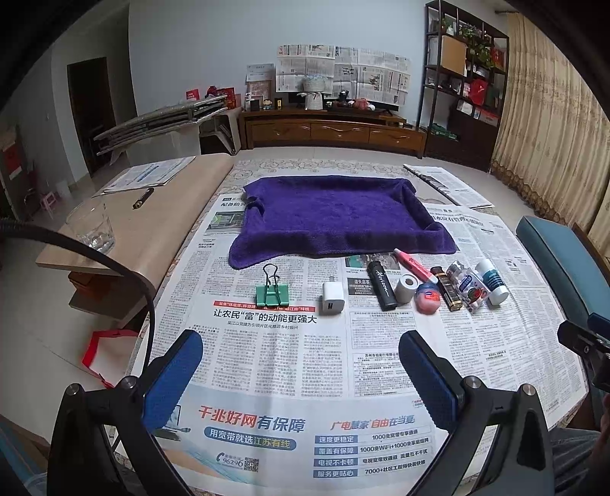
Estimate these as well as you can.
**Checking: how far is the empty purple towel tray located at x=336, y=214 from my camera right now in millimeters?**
436 mm

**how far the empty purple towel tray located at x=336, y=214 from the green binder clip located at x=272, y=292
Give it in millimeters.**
220 mm

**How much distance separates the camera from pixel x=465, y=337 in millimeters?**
251 mm

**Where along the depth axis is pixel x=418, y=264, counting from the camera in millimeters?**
333 mm

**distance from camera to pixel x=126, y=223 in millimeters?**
364 mm

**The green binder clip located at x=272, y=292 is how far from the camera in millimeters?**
293 mm

